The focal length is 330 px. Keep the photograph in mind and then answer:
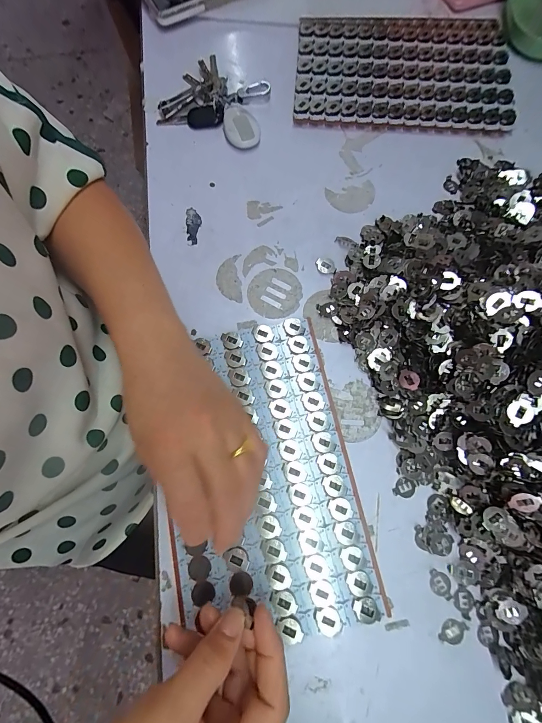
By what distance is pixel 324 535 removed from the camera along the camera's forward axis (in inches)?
10.37

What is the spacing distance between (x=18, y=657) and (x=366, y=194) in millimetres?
1342

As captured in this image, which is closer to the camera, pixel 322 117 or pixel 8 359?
pixel 8 359

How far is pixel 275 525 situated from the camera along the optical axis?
0.869 feet

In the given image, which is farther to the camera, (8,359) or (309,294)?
(309,294)

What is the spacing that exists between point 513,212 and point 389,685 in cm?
41.4

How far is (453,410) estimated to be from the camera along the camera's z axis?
27.9cm

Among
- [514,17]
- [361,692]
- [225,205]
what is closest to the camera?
[361,692]

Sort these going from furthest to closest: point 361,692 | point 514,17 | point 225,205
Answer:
point 514,17 > point 225,205 > point 361,692

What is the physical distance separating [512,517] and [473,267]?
20.5cm

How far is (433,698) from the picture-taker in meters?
0.24

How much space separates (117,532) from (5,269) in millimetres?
310

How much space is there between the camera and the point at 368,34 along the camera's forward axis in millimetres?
395

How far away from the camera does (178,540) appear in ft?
0.86

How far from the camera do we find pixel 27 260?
8.83 inches

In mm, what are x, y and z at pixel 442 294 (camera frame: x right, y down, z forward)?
(150, -58, 285)

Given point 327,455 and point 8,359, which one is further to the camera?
point 327,455

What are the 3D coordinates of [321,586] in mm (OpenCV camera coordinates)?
(39, 174, 252)

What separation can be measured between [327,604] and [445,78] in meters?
0.55

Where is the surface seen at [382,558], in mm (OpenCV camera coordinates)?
(89, 158, 262)

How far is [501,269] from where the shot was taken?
0.924ft

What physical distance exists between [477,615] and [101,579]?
1.04 meters

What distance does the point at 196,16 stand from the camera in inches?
17.28
